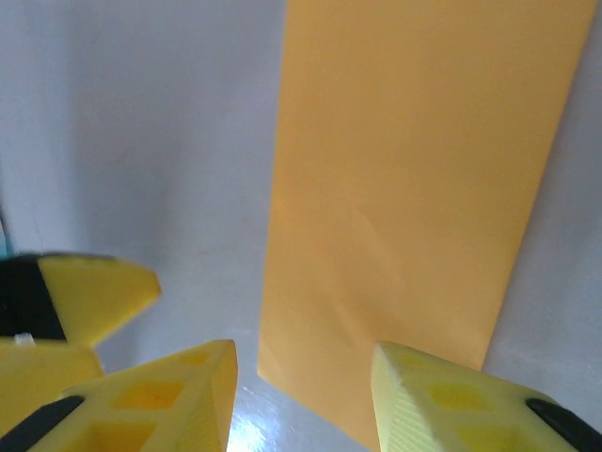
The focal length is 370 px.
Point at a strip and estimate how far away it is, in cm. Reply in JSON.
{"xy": [415, 169], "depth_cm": 13.3}
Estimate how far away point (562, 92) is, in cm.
10.3
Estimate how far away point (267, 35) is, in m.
0.156
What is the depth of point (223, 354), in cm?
8.2
